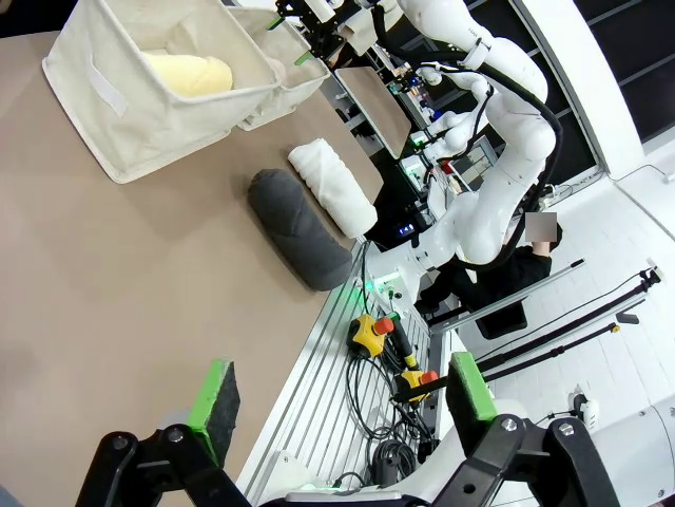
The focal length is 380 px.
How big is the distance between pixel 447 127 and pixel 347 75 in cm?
80.2

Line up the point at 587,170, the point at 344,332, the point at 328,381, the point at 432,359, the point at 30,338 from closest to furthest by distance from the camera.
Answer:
1. the point at 30,338
2. the point at 328,381
3. the point at 344,332
4. the point at 432,359
5. the point at 587,170

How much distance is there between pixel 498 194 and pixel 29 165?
0.897m

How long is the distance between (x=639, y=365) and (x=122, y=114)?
286.0 cm

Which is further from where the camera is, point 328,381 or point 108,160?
point 328,381

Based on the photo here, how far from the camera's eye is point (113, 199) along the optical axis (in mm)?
372

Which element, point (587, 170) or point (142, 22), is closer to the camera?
point (142, 22)

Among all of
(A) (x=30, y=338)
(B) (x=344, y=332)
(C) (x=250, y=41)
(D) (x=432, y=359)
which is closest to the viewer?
(A) (x=30, y=338)

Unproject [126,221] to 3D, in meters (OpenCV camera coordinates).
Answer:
(-0.232, -0.042, 0.377)

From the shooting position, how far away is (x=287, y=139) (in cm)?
77.7

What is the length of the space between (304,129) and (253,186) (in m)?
0.384

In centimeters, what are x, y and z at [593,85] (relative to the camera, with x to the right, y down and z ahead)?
(278.8, -189.6, 318.9)

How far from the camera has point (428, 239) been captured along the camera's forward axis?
105.0 centimetres

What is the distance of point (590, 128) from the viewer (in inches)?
137.18

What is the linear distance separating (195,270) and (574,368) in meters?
2.757

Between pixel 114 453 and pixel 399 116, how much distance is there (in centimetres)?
262.7

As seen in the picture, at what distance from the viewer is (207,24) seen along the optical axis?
1.723 ft

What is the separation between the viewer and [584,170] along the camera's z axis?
3.880m

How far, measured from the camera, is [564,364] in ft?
7.834

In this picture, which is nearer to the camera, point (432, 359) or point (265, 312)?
point (265, 312)

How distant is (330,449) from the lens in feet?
2.205

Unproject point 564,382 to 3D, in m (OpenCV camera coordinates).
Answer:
(1.612, 0.870, 2.278)

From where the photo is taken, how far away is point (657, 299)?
213.8cm
